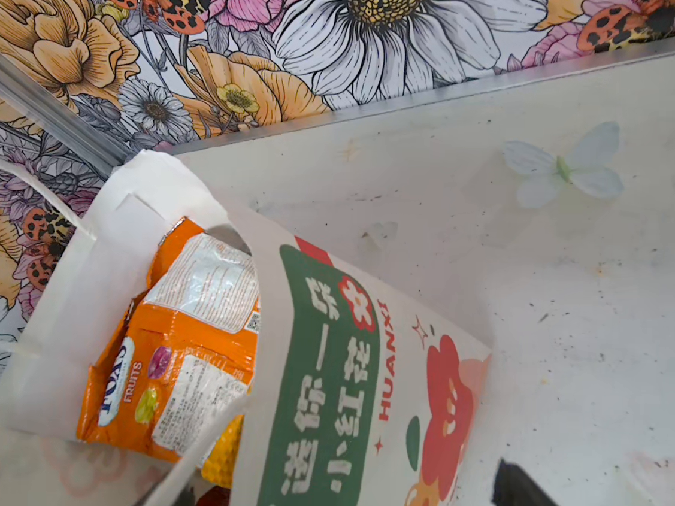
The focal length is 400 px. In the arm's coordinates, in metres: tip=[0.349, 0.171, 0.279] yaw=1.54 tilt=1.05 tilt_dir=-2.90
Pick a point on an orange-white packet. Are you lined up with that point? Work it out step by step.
Orange-white packet: at (182, 352)
Going straight down, the gripper lands at: (487, 499)
Offset right in the picture ≈ -0.126 m
Offset up in the picture ≈ 0.067 m
Picture right, in the arm's axes = (cos(yaw), sin(yaw)) = (cos(1.54), sin(1.54)) = (0.031, 1.000)
Picture up, in the arm's axes = (-sin(yaw), cos(yaw)) = (-1.000, 0.031)
Move = offset right × picture right + offset up × picture up = -0.126 × (0.031, 1.000) + 0.067 × (-1.000, 0.031) = (-0.071, -0.124) m
New position = tip + move = (0.349, 0.171) + (-0.071, -0.124) = (0.278, 0.047) m
Length of the move = √((-0.071)² + (-0.124)²) = 0.143 m
Lined up (within 0.02 m)? 0.143 ≥ 0.02, so no
